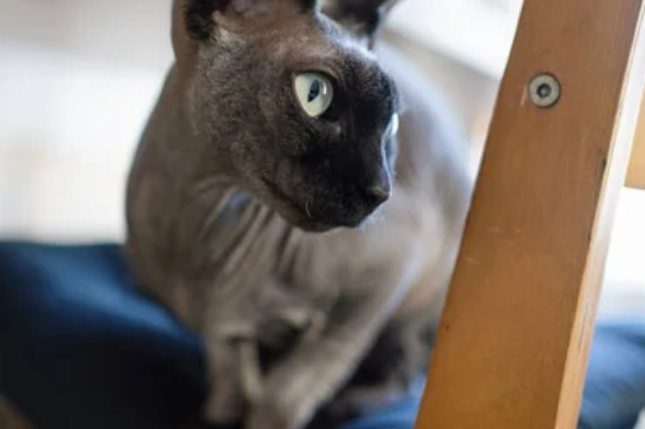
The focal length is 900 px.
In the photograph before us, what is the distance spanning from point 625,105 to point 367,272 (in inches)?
12.6

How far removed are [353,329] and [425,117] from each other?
0.71 feet

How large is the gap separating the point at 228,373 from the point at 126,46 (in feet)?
2.11

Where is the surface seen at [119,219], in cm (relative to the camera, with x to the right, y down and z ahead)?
(-43, 1, 189)

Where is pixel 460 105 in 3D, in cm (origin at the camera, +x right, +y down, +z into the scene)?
(18, -14, 116)

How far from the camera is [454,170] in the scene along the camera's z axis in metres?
0.90

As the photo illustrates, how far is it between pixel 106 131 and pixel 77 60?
27 cm

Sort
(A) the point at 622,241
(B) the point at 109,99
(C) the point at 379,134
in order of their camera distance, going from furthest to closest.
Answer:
(B) the point at 109,99, (A) the point at 622,241, (C) the point at 379,134

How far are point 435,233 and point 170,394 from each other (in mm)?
288

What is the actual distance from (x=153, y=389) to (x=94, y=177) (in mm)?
1058

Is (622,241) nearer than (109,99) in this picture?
Yes

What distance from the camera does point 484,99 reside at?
1045 mm

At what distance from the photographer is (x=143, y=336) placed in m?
0.90

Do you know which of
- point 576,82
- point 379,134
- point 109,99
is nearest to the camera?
point 576,82

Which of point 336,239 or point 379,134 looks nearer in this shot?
point 379,134

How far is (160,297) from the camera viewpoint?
0.87m

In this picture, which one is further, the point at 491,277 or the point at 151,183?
the point at 151,183

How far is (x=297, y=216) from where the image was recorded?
61 centimetres

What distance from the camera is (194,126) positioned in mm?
658

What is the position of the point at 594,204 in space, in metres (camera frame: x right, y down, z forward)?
(0.15, -0.01, 0.50)

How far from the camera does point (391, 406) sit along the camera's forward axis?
2.69 ft

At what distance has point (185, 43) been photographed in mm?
638

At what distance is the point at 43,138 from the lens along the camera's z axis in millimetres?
1678
